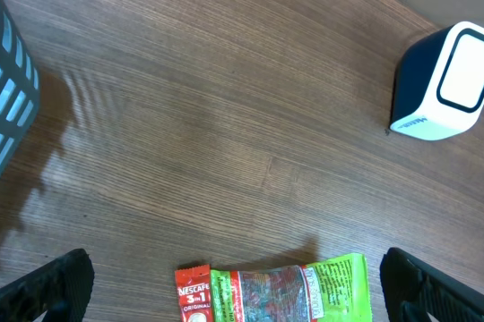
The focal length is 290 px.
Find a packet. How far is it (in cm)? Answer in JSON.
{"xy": [315, 292], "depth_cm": 28.6}
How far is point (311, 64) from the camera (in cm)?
36.1
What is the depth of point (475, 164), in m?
0.430
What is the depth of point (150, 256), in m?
0.281
